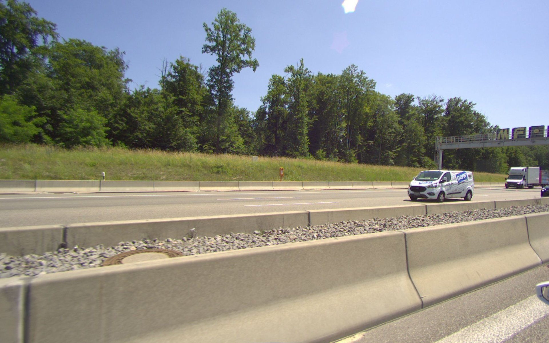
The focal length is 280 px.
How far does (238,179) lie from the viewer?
2525 centimetres

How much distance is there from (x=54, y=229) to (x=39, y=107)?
36.4 meters

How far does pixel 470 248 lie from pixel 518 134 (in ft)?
157

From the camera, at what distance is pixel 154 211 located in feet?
33.5

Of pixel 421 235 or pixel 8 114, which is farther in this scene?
pixel 8 114

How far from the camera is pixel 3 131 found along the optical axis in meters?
27.5

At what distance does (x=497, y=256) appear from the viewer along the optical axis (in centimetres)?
444

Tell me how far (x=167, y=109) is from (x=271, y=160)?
19095 mm

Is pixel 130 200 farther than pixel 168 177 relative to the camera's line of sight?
No

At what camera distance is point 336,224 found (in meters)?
5.11

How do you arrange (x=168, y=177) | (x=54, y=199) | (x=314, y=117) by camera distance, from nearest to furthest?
1. (x=54, y=199)
2. (x=168, y=177)
3. (x=314, y=117)

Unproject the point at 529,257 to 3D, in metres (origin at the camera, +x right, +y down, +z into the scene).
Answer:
(4.37, 1.38, 4.86)

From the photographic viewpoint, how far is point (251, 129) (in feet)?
241

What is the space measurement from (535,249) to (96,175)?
2663cm

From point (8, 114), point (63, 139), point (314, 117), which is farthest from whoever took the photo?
point (314, 117)

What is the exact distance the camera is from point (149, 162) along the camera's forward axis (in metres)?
27.5

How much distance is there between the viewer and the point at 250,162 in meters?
33.5

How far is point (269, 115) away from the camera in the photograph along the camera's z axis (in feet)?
241

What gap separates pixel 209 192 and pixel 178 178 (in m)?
7.62

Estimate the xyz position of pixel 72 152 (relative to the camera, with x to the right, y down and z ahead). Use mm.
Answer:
(-18798, -1889, 25961)

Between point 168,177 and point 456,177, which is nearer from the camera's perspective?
point 456,177

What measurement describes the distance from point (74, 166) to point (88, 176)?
6.62 feet

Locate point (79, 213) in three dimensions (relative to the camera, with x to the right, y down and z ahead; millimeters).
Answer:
(-6625, 1286, 9449)
